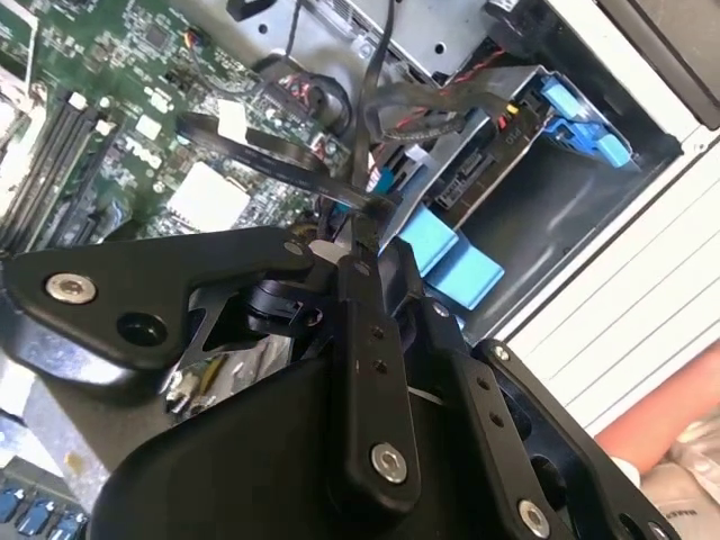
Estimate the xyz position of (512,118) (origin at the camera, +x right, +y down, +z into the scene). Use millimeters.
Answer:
(62, -61, 178)

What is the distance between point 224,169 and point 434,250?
18.4 cm

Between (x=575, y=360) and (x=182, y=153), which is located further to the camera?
(x=575, y=360)

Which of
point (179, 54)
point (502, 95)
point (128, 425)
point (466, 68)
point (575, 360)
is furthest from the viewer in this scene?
point (575, 360)

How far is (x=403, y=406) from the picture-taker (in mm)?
76

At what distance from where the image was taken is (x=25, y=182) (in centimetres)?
30.7

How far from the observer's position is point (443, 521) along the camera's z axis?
0.07 meters

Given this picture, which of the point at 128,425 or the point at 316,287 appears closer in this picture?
the point at 128,425

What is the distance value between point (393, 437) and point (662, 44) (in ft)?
0.57

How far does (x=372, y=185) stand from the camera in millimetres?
251

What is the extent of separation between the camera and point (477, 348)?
0.12 meters

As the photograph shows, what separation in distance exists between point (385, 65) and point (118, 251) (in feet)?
0.89

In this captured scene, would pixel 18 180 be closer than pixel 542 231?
No

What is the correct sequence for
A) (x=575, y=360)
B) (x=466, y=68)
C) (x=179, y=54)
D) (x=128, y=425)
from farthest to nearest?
(x=575, y=360) > (x=179, y=54) > (x=466, y=68) > (x=128, y=425)

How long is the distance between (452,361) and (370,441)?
0.04 metres

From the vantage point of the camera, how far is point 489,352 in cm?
11.3

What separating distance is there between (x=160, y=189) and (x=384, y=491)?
311 millimetres

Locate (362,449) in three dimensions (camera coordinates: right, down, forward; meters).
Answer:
(0.001, 0.026, 0.064)

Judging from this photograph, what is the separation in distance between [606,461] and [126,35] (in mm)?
335

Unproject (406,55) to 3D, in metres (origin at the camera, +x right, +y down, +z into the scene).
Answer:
(0.024, -0.107, 0.222)

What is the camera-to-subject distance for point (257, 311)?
0.10 meters

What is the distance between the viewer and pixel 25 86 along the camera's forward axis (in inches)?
11.10

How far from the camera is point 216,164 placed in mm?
315
